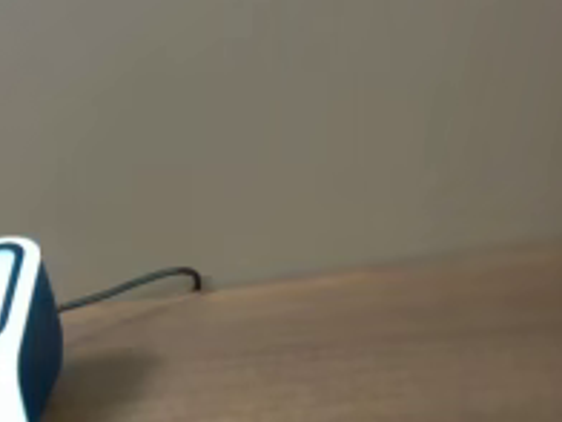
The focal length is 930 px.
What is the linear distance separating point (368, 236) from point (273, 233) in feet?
0.207

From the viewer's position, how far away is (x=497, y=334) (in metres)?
0.522

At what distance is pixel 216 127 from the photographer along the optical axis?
1.992 ft

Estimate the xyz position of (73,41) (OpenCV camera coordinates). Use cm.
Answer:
(-13.1, -10.5, 59.1)

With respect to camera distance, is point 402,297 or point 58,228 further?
point 58,228

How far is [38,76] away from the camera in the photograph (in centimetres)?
59.9

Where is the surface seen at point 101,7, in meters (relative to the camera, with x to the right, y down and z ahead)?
(-0.111, -0.124, 0.583)

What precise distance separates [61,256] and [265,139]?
0.168 metres

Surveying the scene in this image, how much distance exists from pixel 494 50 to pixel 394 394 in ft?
0.739

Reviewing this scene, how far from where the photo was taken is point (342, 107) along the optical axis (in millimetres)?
599

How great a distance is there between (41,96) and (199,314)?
0.175 meters

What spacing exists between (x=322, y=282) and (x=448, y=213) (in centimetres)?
9.4

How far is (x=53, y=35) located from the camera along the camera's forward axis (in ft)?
1.935

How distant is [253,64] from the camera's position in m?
0.591

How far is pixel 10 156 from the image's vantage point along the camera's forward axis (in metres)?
0.621

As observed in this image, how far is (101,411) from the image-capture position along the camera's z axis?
1.695 ft

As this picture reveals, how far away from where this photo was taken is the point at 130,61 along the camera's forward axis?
0.594 m

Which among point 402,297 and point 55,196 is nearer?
point 402,297

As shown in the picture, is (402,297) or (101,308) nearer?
(402,297)

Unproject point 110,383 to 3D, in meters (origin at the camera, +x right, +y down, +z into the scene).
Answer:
(-0.102, 0.103, 0.545)

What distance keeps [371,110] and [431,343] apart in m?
0.157
